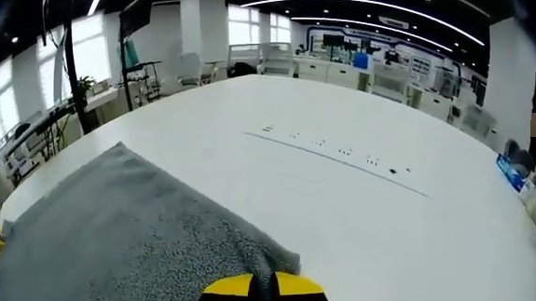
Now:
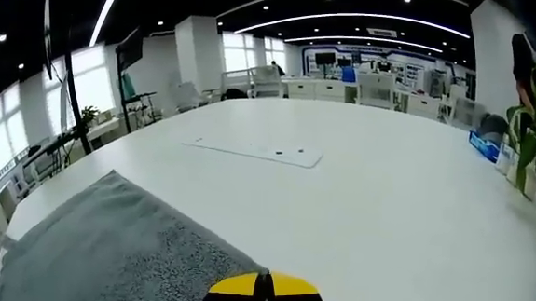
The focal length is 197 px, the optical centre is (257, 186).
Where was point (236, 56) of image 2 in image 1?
[240, 30]
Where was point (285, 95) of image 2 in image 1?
[295, 74]
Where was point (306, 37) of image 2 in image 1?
[314, 17]
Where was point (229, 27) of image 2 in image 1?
[236, 0]
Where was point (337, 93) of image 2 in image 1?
[350, 78]
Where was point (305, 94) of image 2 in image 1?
[316, 75]
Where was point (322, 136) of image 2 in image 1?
[405, 146]
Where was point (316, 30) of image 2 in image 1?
[325, 11]
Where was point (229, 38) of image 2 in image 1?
[235, 11]
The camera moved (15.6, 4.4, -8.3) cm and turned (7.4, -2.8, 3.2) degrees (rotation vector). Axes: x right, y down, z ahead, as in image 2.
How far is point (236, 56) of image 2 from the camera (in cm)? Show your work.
Same point in image 1: (240, 30)
Lens distortion: too large to triangulate
Estimated depth ≈ 477.6 cm
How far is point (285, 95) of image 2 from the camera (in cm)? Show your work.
Same point in image 1: (295, 74)
Lens distortion: too large to triangulate
Estimated depth ≈ 263.0 cm
